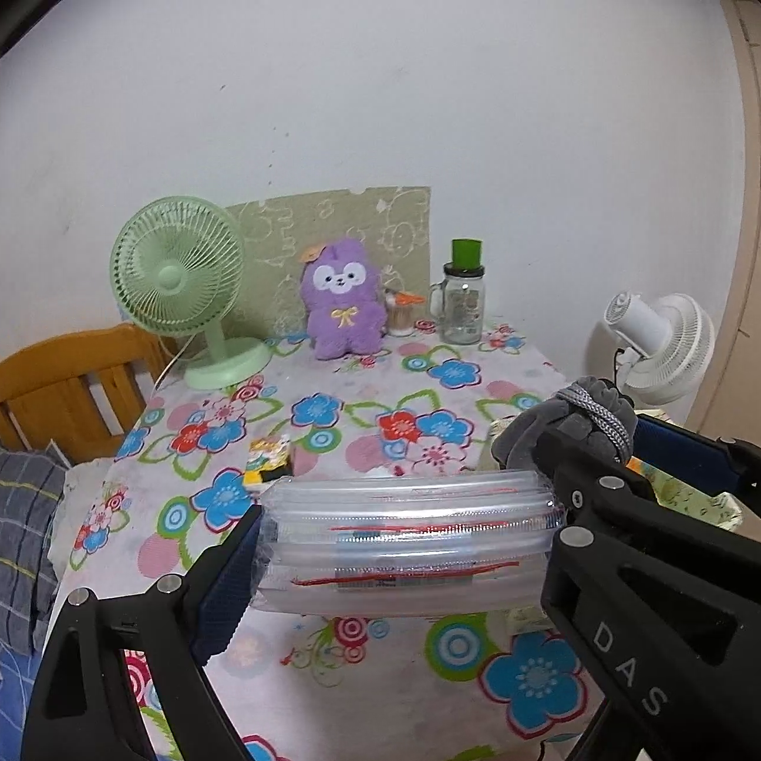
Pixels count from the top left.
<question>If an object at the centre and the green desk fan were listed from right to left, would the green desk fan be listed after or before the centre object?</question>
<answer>After.</answer>
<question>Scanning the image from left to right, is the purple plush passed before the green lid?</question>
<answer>Yes.</answer>
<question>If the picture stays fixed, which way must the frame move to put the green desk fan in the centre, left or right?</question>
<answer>Left.</answer>
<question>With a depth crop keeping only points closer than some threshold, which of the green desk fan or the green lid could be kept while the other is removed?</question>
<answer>The green desk fan.</answer>
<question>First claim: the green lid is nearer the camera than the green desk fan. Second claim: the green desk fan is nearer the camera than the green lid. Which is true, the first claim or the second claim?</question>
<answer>The second claim.</answer>
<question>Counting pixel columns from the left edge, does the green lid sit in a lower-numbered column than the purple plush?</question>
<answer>No.</answer>
